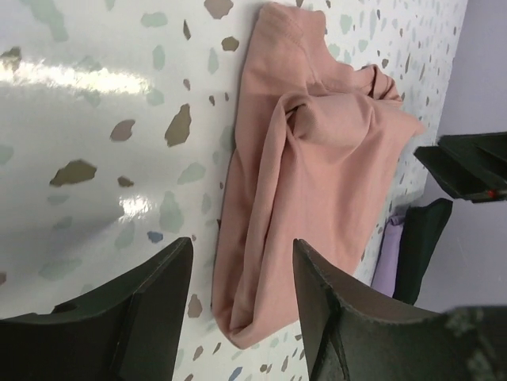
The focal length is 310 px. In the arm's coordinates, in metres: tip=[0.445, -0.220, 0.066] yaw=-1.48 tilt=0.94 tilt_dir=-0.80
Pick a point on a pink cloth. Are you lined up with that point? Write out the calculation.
Pink cloth: pixel (322, 128)
Where the gripper would land if lowered straight down: (176, 214)
Offset right in the picture ≈ 0.067 m
Offset up in the picture ≈ 0.050 m
Picture right, in the arm's axes = (cos(yaw), sin(yaw)) = (cos(-1.48), sin(-1.48)) = (0.091, -0.996)
Picture up, in the arm's axes = (-sin(yaw), cos(yaw)) = (0.996, 0.091)
Move = offset right * picture right + offset up * picture up = 0.067 * (0.091, -0.996) + 0.050 * (0.996, 0.091) = (0.056, -0.062) m
New position = tip + move = (0.445, -0.220) + (0.056, -0.062) = (0.501, -0.282) m
Length of the move = sqrt(0.056^2 + (-0.062)^2) = 0.084 m
Lined up (within 0.02 m)? 0.084 >= 0.02, so no
